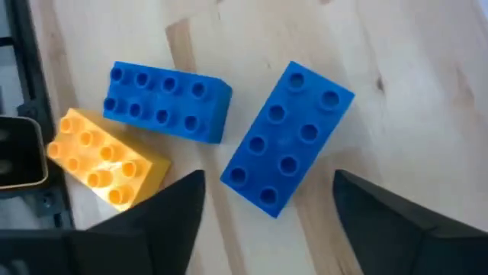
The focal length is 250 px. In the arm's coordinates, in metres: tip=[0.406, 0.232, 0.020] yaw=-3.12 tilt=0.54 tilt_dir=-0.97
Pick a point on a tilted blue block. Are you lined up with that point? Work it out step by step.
Tilted blue block: pixel (288, 137)
Going straight down, the gripper lands at: (271, 180)
Gap right in the picture ≈ 0.009 m
Gap up in the picture ≈ 0.018 m
Picture right, in the arm's axes = (cos(yaw), sin(yaw)) = (cos(-3.12), sin(-3.12)) = (-1.000, -0.022)
Picture up, in the arm's axes = (-sin(yaw), cos(yaw)) = (0.022, -1.000)
Move = gap right × picture right + gap up × picture up = 0.009 × (-1.000, -0.022) + 0.018 × (0.022, -1.000) = (-0.009, -0.018) m
New position = tip + move = (0.406, 0.232) + (-0.009, -0.018) = (0.397, 0.214) m
Distance to move = √((-0.009)² + (-0.018)²) = 0.02012 m
Lined up (within 0.02 m)? 0.02012 ≥ 0.02, so no
